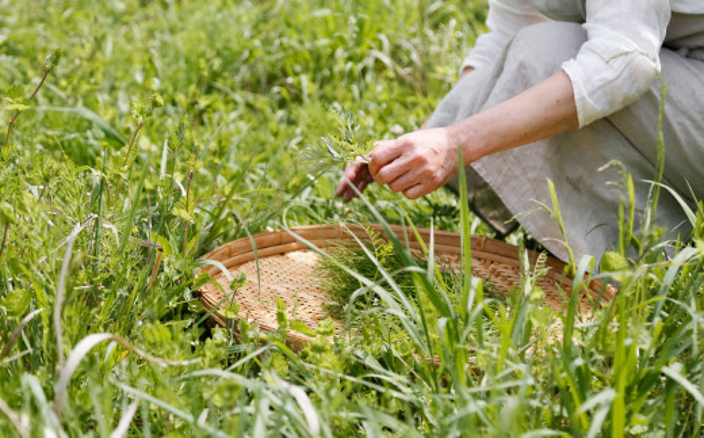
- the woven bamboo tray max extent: 0.5m
